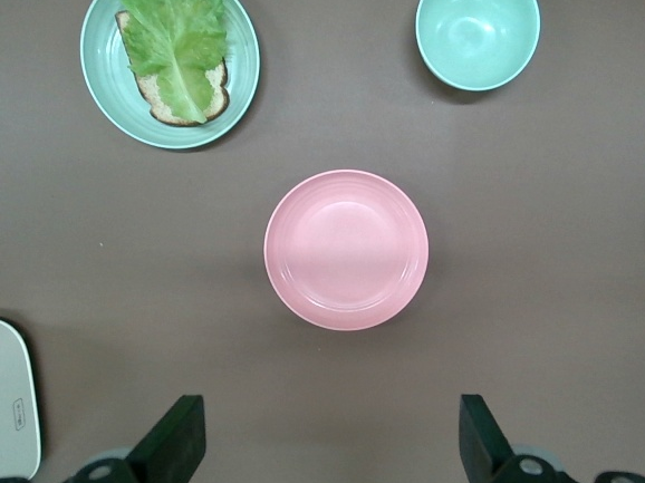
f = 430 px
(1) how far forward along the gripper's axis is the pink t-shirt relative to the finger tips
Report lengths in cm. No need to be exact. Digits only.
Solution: No pink t-shirt visible
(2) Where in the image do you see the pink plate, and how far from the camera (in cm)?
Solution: 345,248, 55 centimetres
